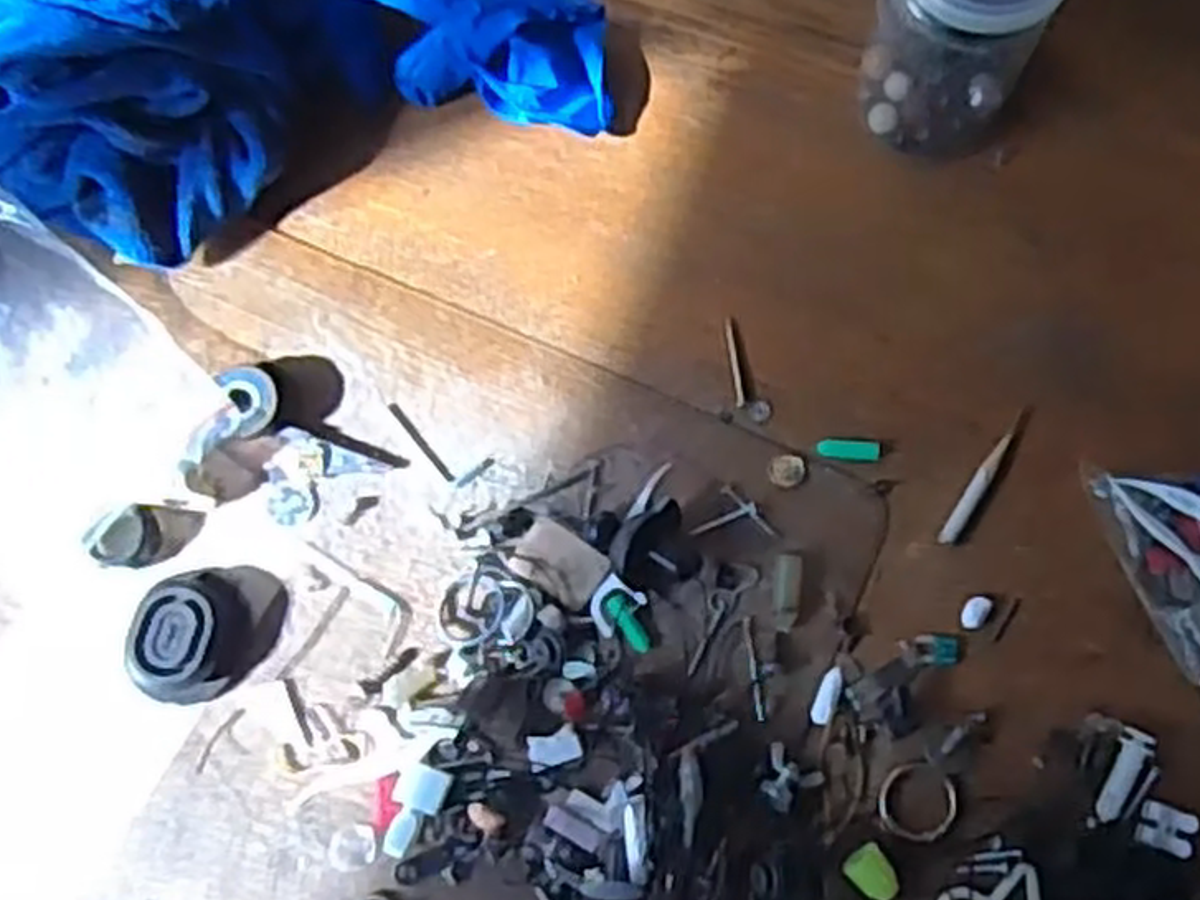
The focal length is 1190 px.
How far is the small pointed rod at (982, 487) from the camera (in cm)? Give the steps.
Endpoints: (1026, 411), (945, 547)
True size ≈ 6.6 cm
Size in pixels = √((1026 - 945)² + (547 - 411)²) = 158 px
Distance from the camera = focal length · true size / size in pixels = 1190 · 6.6 / 158 = 49.7 cm
